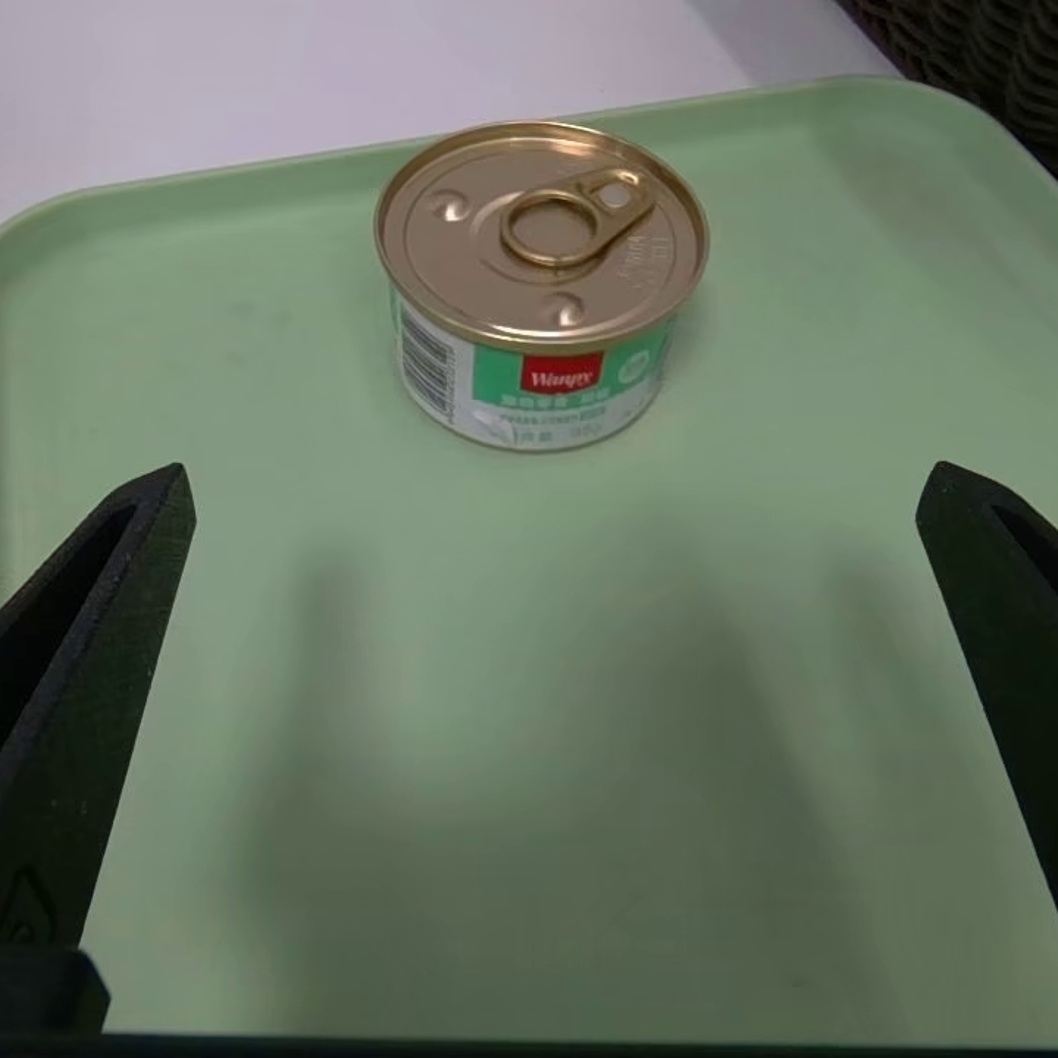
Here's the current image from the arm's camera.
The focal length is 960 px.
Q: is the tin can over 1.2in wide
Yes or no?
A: yes
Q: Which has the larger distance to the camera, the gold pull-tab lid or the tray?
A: gold pull-tab lid
